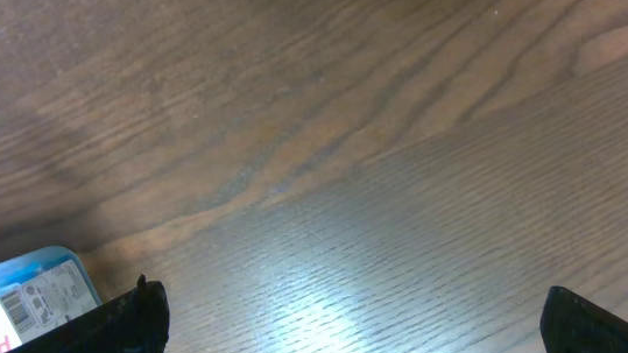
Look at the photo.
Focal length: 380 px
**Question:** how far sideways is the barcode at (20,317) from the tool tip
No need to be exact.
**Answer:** Something like 19 cm to the left.

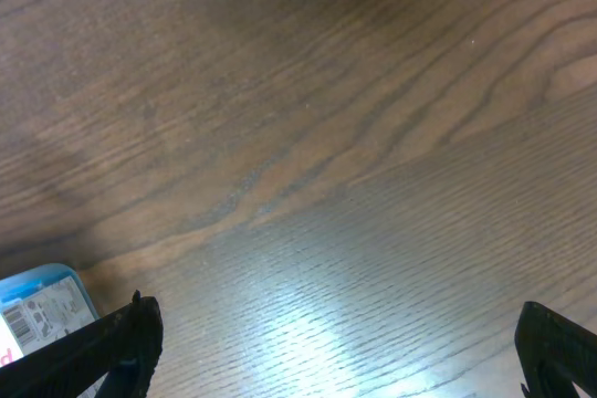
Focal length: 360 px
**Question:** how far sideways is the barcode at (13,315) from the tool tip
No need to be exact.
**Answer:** Something like 19 cm to the left.

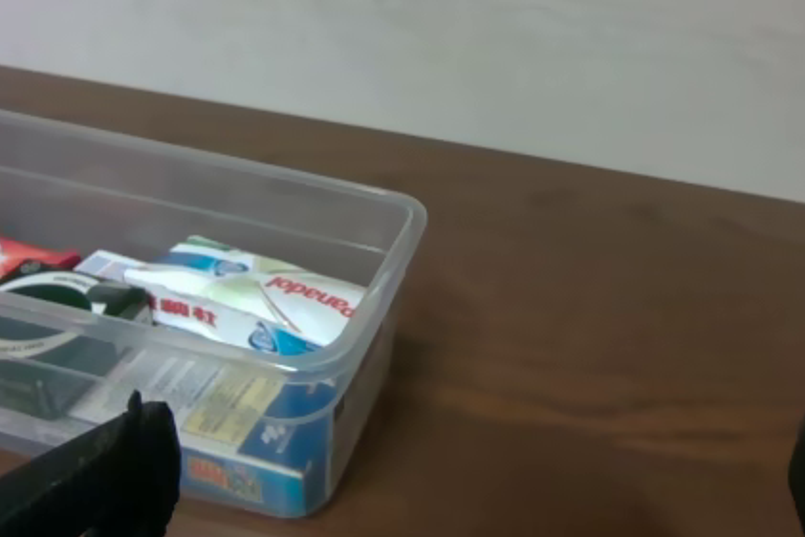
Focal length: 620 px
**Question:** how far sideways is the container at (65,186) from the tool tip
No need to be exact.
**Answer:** Something like 24 cm to the left.

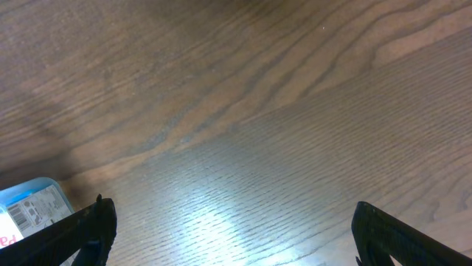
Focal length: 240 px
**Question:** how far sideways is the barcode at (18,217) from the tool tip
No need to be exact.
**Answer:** Something like 19 cm to the left.

